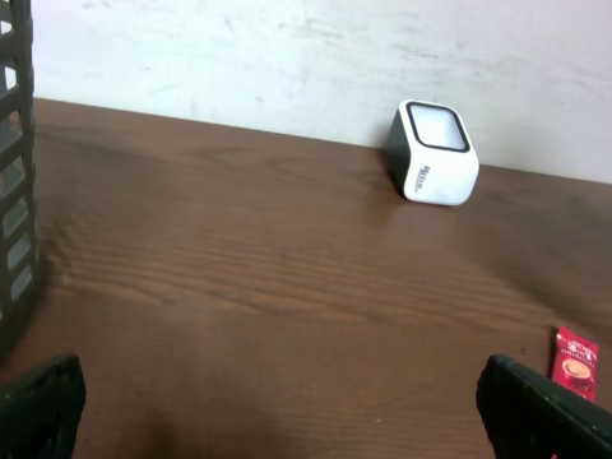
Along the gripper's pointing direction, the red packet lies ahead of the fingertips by 18.1 cm.
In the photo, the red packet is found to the right of the gripper.
